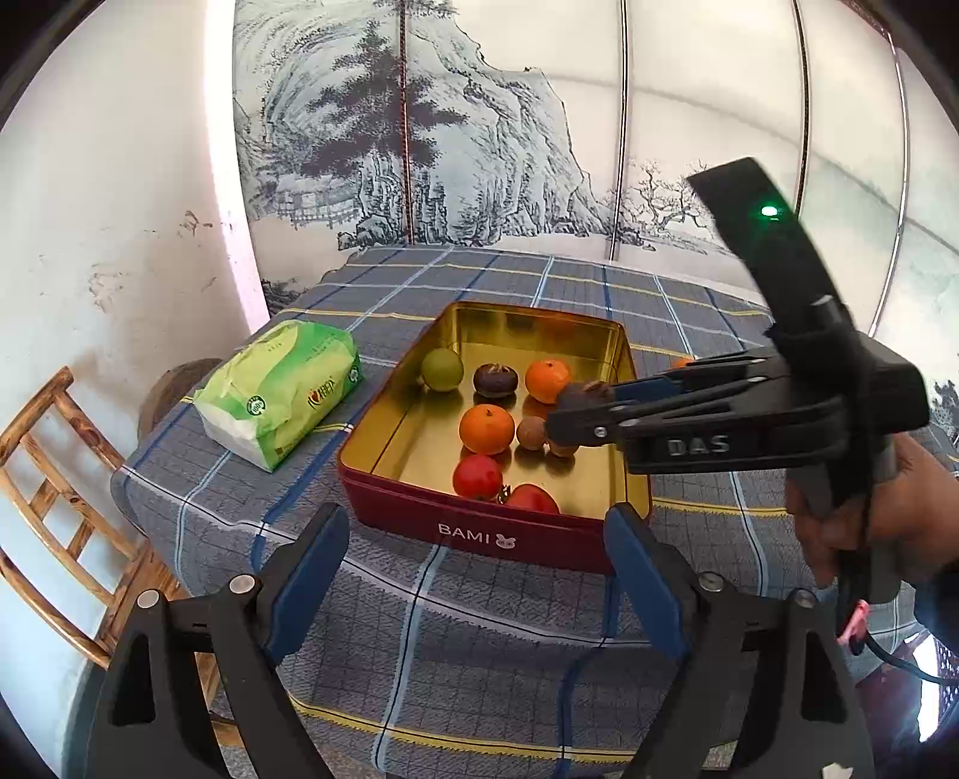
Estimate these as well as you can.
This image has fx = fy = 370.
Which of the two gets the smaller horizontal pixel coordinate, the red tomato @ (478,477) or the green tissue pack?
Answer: the green tissue pack
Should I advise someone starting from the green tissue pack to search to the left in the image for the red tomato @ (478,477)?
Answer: no
